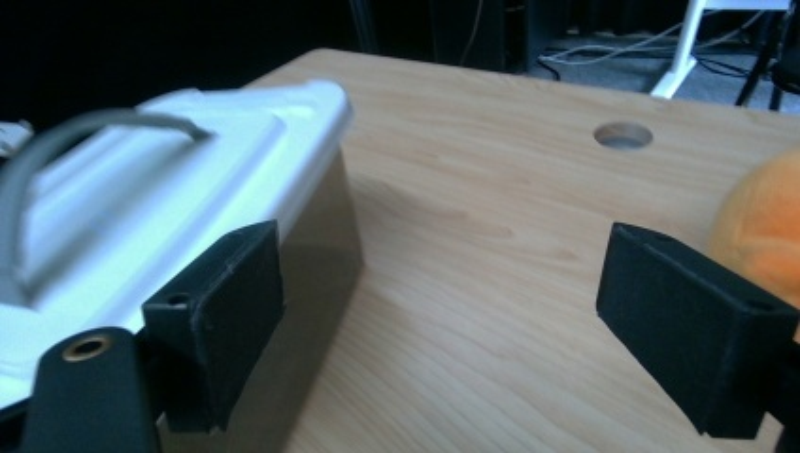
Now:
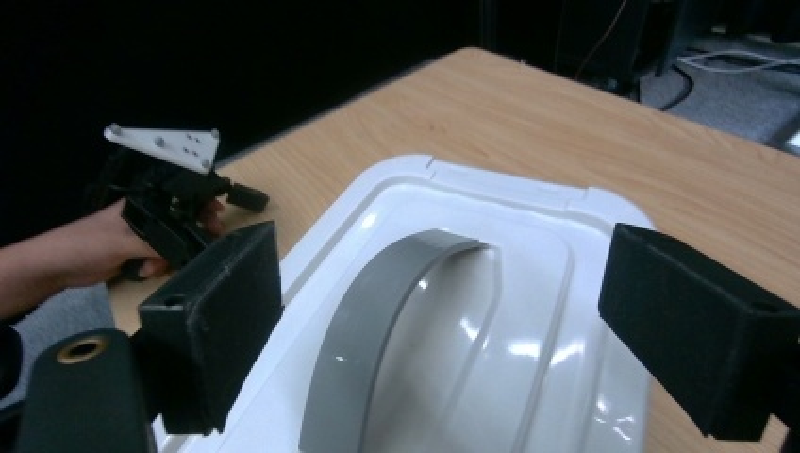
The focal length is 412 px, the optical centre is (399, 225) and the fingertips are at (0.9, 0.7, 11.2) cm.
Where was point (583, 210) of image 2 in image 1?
[301, 98]
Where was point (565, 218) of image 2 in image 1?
[286, 106]
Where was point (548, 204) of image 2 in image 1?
[274, 101]
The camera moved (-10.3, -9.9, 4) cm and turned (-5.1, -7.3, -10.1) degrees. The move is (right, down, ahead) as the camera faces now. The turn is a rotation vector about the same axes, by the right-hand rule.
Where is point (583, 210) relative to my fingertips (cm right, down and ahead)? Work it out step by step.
In image 1: (301, 98)
Lens distortion: small
Corrected for the turn = (301, 98) rotated by (5.1, 7.3, 10.1) degrees = (380, 49)
Disparity in x = 380 - 583 = -203 px
Pixels from centre = 380 - 399 = -19 px
Depth = (focal length × move right - pixels from centre × move ahead) / disparity = (412 × (-10.3) - (-19) × 4) / (-203) = (-4243.6 - (-76)) / (-203) = -4167.6 / (-203) = 20.5 cm
Right of the camera ≈ 9.3 cm
Down from the camera ≈ -0.8 cm
From the fingertips = (right, down, depth) - fingertips = (9.3, -0.8, 20.5) - (0.9, 0.7, 11.2) = (8.4, -1.5, 9.3) cm
Would the fingertips close on that exact spot? no
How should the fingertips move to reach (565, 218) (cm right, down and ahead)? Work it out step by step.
In image 1: (286, 106)
Lens distortion: small
Corrected for the turn = (286, 106) rotated by (5.1, 7.3, 10.1) degrees = (364, 55)
Disparity in x = 364 - 565 = -201 px
Pixels from centre = 364 - 399 = -35 px
Depth = (focal length × move right - pixels from centre × move ahead) / disparity = (412 × (-10.3) - (-35) × 4) / (-201) = (-4243.6 - (-140)) / (-201) = -4103.6 / (-201) = 20.4 cm
Right of the camera = (x - centre x) × depth / focal length = (565 - 399) × 20.4 / 412 = 8.2 cm
Down from the camera = (y - centre y) × depth / focal length = (218 - 225) × 20.4 / 412 = -0.3 cm
From the fingertips = (right, down, depth) - fingertips = (8.2, -0.3, 20.4) - (0.9, 0.7, 11.2) = (7.3, -1.0, 9.2) cm
Would the fingertips close on that exact spot? no
